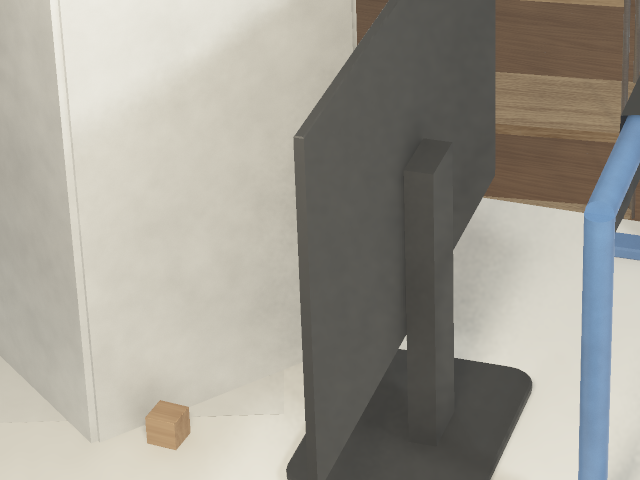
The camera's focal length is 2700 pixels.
From where the picture was taken, the block at pixel (167, 425) is about 2.33 metres away.
Of the spot at pixel (82, 367) and the spot at pixel (594, 19), the one nearer the lens is the spot at pixel (82, 367).
Measured in 3D, the distance from the spot at pixel (217, 116) to the block at pixel (167, 425) is 0.27 metres.
The estimated distance from the spot at pixel (123, 372) to the spot at pixel (594, 19) is 2.79 metres.
The distance from the spot at pixel (82, 367) to the spot at pixel (218, 261) is 0.15 metres.
A straight line from the spot at pixel (487, 276) to the spot at pixel (497, 386) would be 0.20 metres long.
The z-distance from the camera to the spot at pixel (123, 372) is 2.33 metres.
The range from the camera to the spot at pixel (217, 116) is 2.27 metres.
